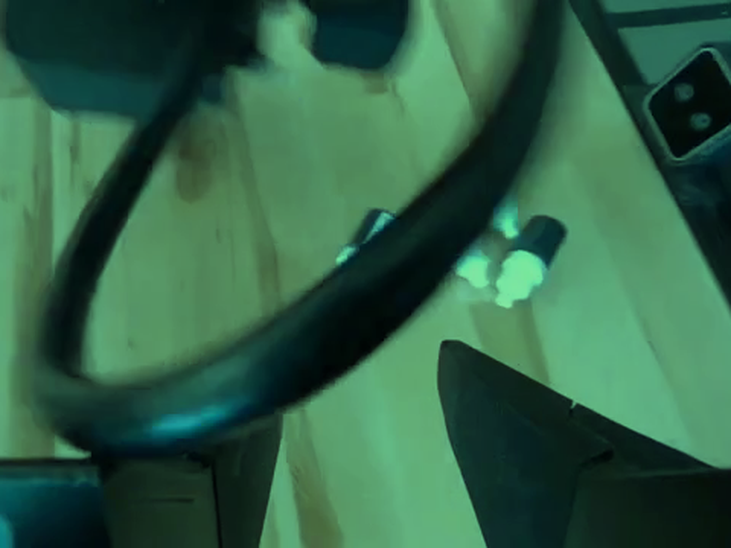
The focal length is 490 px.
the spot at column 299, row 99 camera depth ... 26.5 centimetres
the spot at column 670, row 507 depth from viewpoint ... 4.9 centimetres
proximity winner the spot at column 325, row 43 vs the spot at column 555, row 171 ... the spot at column 325, row 43
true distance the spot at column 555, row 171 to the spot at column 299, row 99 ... 14.3 centimetres
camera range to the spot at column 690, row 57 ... 26.1 centimetres
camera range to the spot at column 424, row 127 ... 27.2 centimetres
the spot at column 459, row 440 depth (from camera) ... 9.5 centimetres
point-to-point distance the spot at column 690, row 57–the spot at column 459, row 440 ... 26.2 centimetres
